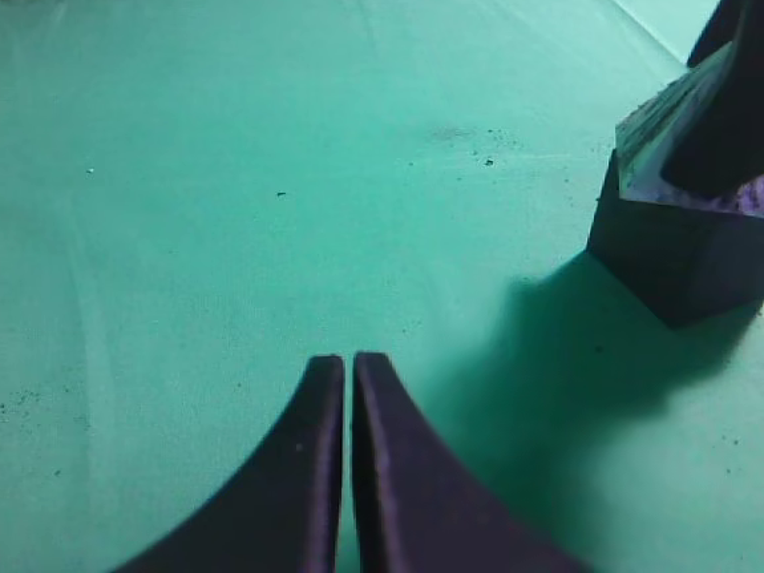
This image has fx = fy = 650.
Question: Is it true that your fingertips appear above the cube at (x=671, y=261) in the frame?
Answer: No.

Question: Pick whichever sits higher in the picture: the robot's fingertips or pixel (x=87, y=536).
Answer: In the picture, the robot's fingertips appear higher than pixel (x=87, y=536).

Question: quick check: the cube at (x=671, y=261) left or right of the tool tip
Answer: That's right.

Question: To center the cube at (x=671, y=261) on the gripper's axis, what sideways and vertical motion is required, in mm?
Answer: Go 134 mm to the right and 36 mm down.

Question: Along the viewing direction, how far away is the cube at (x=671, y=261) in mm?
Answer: That's 273 mm.

